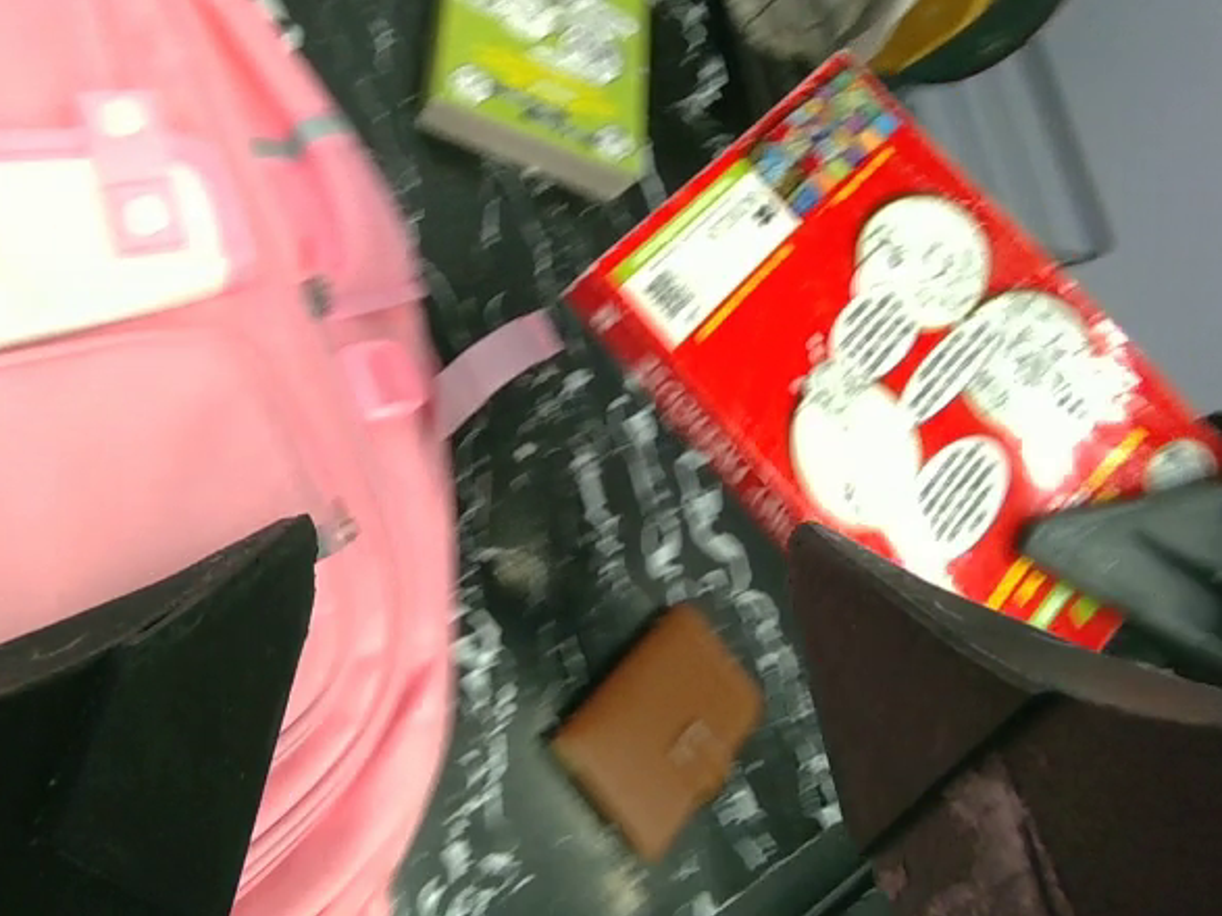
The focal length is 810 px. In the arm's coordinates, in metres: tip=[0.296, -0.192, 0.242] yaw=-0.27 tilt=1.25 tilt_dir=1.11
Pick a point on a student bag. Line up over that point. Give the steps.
Student bag: pixel (98, 340)
Where the gripper would land: (272, 634)
Offset right in the image ≈ -0.082 m
Offset up in the image ≈ 0.077 m
Image right, in the arm's axes = (cos(yaw), sin(yaw)) = (cos(-0.27), sin(-0.27)) = (0.964, -0.267)
Image up, in the arm's axes = (-sin(yaw), cos(yaw)) = (0.267, 0.964)
Move = offset right * image right + offset up * image up = -0.082 * (0.964, -0.267) + 0.077 * (0.267, 0.964) = (-0.058, 0.096) m
Goal = tip + move = (0.296, -0.192) + (-0.058, 0.096) = (0.238, -0.096) m
Length of the move = sqrt((-0.058)^2 + 0.096^2) = 0.112 m
Lined up to begin with (within 0.02 m)? 0.112 >= 0.02, so no
